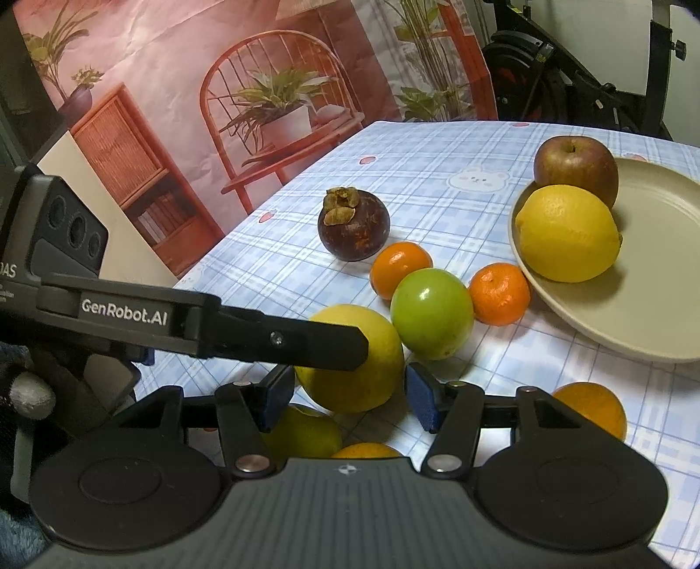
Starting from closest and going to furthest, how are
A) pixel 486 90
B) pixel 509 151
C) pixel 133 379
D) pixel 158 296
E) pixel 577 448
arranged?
1. pixel 577 448
2. pixel 158 296
3. pixel 133 379
4. pixel 509 151
5. pixel 486 90

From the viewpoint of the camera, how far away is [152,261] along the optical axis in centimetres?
85.8

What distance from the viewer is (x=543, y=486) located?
0.043 meters

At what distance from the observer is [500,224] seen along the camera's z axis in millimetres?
234

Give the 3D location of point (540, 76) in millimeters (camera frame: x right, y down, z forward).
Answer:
(635, -679, 762)

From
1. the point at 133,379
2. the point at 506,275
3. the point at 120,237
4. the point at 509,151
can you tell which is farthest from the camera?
the point at 120,237

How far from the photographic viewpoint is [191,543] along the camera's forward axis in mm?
33

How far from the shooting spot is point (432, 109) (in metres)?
0.914

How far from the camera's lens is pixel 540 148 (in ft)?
0.609

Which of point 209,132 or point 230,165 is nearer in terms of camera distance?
point 209,132

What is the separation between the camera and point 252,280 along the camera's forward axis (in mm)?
324

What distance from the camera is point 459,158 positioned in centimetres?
33.9

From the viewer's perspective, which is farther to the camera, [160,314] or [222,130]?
[222,130]

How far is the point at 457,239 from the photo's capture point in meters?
0.243

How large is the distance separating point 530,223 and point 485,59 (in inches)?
47.49

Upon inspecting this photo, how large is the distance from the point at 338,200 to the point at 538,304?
0.161m

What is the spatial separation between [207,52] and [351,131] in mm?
474

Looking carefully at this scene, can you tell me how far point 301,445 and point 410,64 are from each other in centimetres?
103.7

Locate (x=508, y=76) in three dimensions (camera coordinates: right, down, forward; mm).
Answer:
(586, -754, 896)

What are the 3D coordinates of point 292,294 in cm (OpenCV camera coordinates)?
(-4.6, 0.8, 27.8)

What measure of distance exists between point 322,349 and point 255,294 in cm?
19.6

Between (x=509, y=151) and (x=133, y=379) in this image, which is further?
(x=509, y=151)

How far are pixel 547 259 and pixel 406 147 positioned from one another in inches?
12.62
